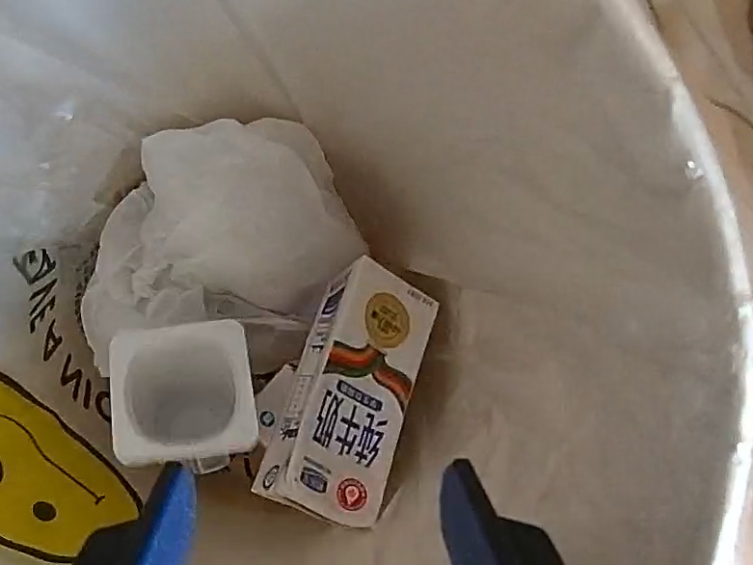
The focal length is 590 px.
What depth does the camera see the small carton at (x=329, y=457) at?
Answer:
~25.2 centimeters
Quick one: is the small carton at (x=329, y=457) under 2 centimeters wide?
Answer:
no
